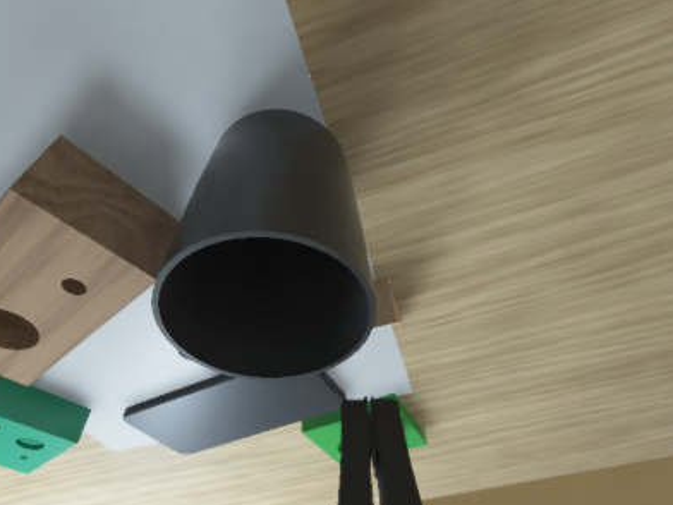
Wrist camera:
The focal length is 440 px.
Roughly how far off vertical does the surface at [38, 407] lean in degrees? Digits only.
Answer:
0
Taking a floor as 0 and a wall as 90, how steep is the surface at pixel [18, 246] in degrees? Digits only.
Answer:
0
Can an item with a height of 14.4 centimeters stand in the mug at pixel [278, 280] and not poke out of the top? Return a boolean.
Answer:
false
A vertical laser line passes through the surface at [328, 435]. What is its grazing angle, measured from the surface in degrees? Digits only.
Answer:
90
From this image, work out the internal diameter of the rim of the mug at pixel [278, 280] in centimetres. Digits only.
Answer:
6.6
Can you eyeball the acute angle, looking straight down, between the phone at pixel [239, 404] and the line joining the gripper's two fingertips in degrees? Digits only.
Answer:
26
